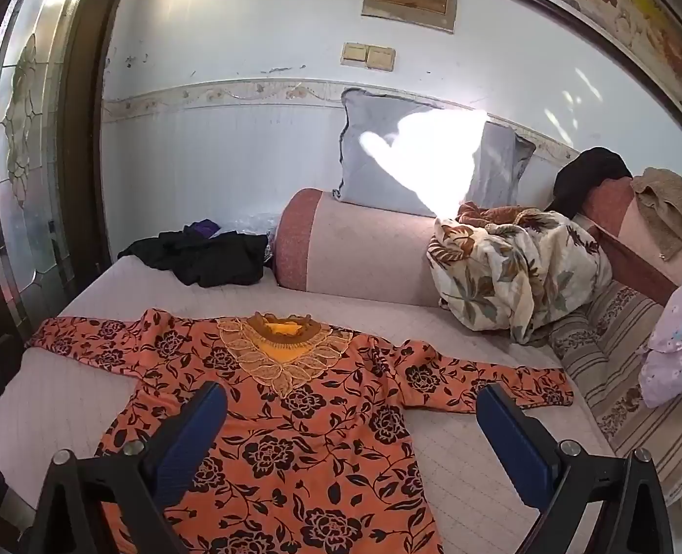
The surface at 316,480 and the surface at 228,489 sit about 112 mm from each other.
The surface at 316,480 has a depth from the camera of 310 mm.
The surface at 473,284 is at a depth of 672 mm.
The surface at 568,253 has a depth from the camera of 564 mm.
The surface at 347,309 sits 706 mm from the camera.
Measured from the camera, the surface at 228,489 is 278 mm away.
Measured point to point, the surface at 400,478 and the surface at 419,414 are 139 mm apart.
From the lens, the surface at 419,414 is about 442 mm away.
